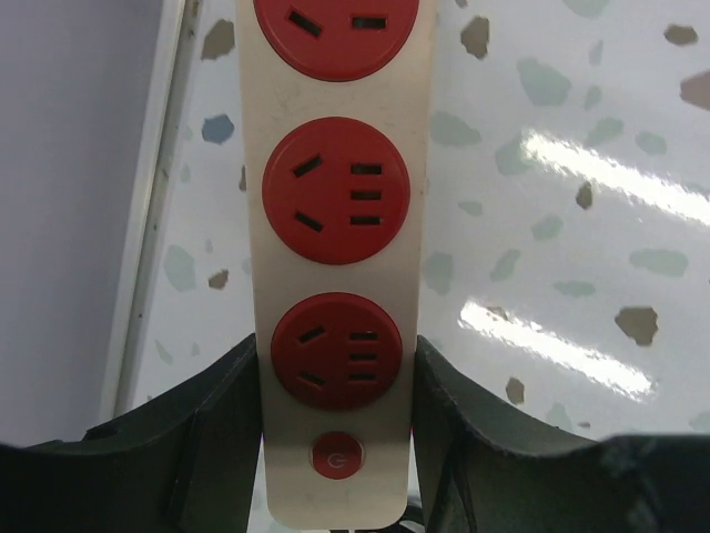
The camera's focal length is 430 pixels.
What's the as-the-crow-flies distance from point (36,104) to point (271,341)? [inches] Round it. ~5 in
distance camera point (271,341)
[inches] Round it. ~5 in
What depth would a depth sensor at the camera report for point (564,278)? [inches] Round it. ~7 in
What's the camera depth reading for point (449,57)? [inches] Round it. ~6 in
How far back from the lens is point (625,86)? [inches] Round it. ~6 in
What depth would a depth sensor at the camera report for point (661,74)? [inches] Round it. ~6 in
what is distance of point (36,104) to the camera
[inches] Round it. ~6 in
Where along the depth axis is point (359,305), counting from the camera? [inches] Round it. ~4 in
